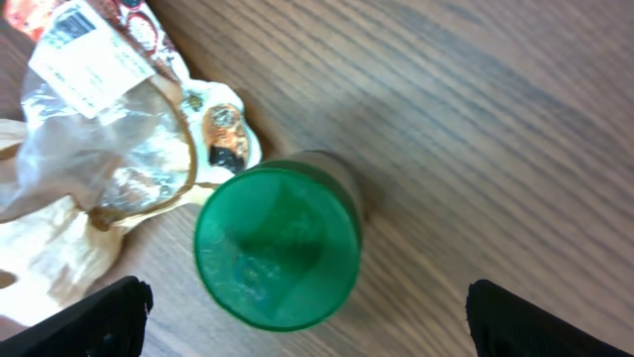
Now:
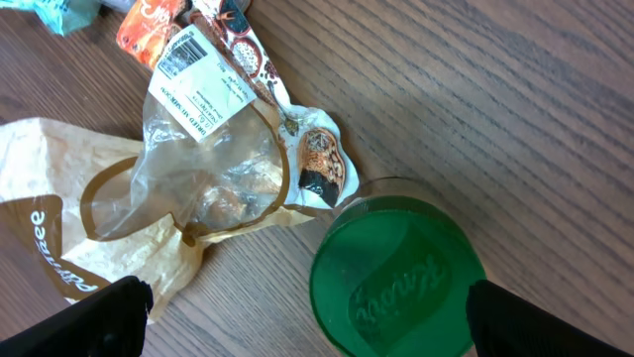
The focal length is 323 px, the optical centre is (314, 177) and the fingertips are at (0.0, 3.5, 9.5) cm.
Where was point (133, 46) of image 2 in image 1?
[24, 23]
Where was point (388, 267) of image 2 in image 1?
[265, 225]
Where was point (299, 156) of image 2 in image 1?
[204, 132]
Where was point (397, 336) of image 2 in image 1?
[280, 293]
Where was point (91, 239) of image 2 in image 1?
out of view
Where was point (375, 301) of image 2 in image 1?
[257, 260]
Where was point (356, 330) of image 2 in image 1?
[241, 291]
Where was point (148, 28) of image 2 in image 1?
[38, 4]
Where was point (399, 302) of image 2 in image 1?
[279, 259]
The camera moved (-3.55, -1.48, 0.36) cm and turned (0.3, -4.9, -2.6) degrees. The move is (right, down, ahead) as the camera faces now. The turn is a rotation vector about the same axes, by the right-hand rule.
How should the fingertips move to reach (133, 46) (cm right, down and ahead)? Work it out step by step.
Same point in image 1: (24, 23)
Lens distortion: small
With the camera's turn undone = (24, 23) rotated by (-0.3, 4.9, 2.6) degrees = (78, 24)
Disparity in x = 78 − 133 = -55 px
Pixels from centre = 78 − 314 = -236 px
Depth = (focal length × move right − pixels from centre × move ahead) / disparity = (323 × (-3.55) − (-236) × 0.36) / (-55) = (-1146.65 − (-84.96)) / (-55) = -1061.69 / (-55) = 19.3 cm
Right of the camera ≈ -11.0 cm
Down from the camera ≈ -7.9 cm
Offset = (right, down, depth) − fingertips = (-11.0, -7.9, 19.3) − (0.0, 3.5, 9.5) = (-11.0, -11.4, 9.8) cm
Between the fingers? no
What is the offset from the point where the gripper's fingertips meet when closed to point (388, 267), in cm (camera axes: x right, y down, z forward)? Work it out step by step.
Same point in image 1: (265, 225)
Lens distortion: small
With the camera's turn undone = (265, 225) rotated by (-0.3, 4.9, 2.6) degrees = (291, 225)
Disparity in x = 291 − 388 = -97 px
Pixels from centre = 291 − 314 = -23 px
Depth = (focal length × move right − pixels from centre × move ahead) / disparity = (323 × (-3.55) − (-23) × 0.36) / (-97) = (-1146.65 − (-8.28)) / (-97) = -1138.37 / (-97) = 11.7 cm
Right of the camera = (x − centre x) × depth / focal length = (388 − 314) × 11.7 / 323 = 2.7 cm
Down from the camera = (y − centre y) × depth / focal length = (267 − 177) × 11.7 / 323 = 3.3 cm
Offset = (right, down, depth) − fingertips = (2.7, 3.3, 11.7) − (0.0, 3.5, 9.5) = (2.7, -0.2, 2.2) cm
Between the fingers? no
